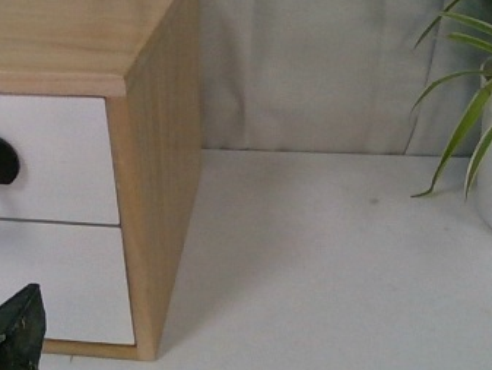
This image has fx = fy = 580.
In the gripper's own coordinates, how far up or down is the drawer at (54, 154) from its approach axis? down by 3 inches
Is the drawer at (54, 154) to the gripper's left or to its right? left
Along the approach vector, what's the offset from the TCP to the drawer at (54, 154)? 8 inches
